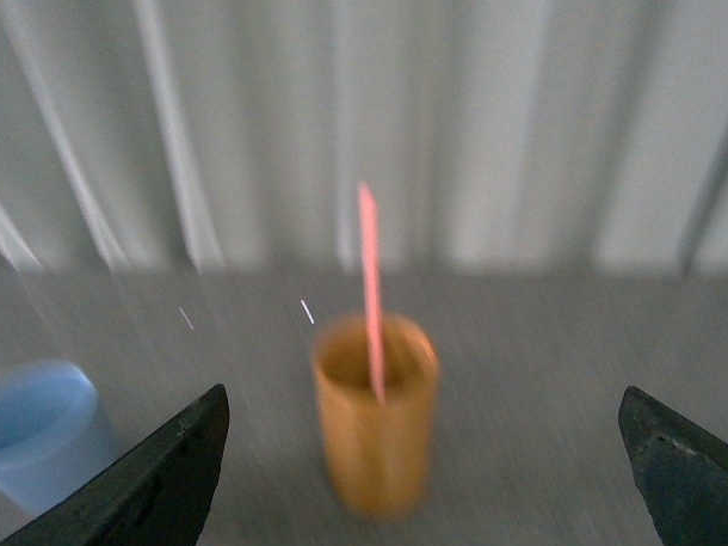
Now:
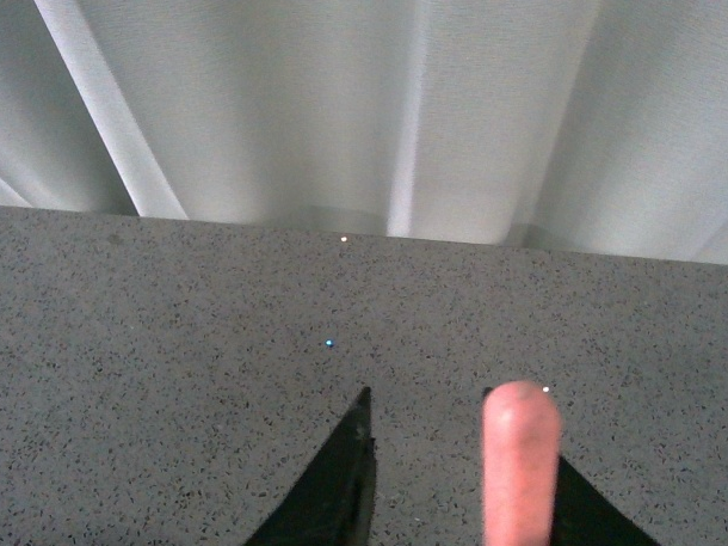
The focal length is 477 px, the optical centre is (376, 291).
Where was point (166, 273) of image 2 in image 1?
[213, 284]
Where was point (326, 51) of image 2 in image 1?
[302, 165]
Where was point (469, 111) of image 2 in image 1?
[370, 188]
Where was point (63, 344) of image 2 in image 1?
[159, 317]
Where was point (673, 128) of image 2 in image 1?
[468, 191]
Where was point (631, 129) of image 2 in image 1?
[451, 194]
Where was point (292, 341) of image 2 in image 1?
[287, 309]
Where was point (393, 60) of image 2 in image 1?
[333, 167]
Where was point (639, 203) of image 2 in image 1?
[467, 233]
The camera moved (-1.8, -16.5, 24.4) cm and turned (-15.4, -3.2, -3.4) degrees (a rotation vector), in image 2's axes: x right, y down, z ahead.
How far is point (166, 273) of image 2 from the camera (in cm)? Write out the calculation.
Same point in image 1: (213, 284)
Lens distortion: small
Corrected for the turn = (213, 284) rotated by (15.4, 3.2, 3.4) degrees = (241, 144)
Disparity in y = 144 − 273 = -129 px
Pixels from centre = 144 − 291 = -147 px
Depth = (focal length × move down − pixels from centre × move ahead) / disparity = (477 × (-16.5) − (-147) × 24.4) / (-129) = (-7870.5 − (-3586.8)) / (-129) = -4283.7 / (-129) = 33.2 cm
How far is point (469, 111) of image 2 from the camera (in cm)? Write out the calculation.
Same point in image 1: (370, 188)
Lens distortion: small
Corrected for the turn = (370, 188) rotated by (15.4, 3.2, 3.4) degrees = (408, 42)
Disparity in y = 42 − 111 = -69 px
Pixels from centre = 42 − 291 = -249 px
Depth = (focal length × move down − pixels from centre × move ahead) / disparity = (477 × (-16.5) − (-249) × 24.4) / (-69) = (-7870.5 − (-6075.6)) / (-69) = -1794.9 / (-69) = 26.0 cm
